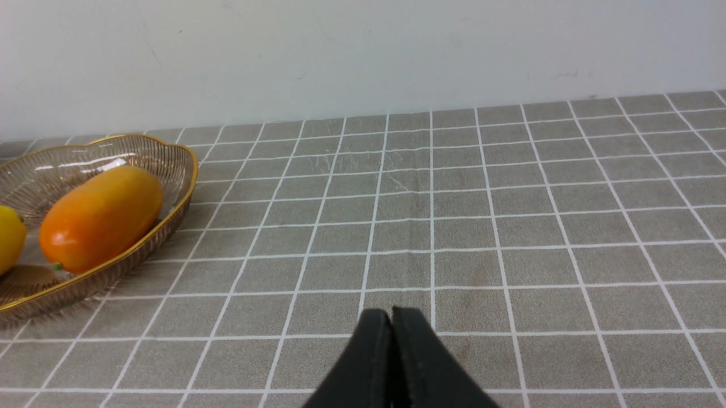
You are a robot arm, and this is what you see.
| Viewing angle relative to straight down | 56 deg |
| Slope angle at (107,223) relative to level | 65 deg |
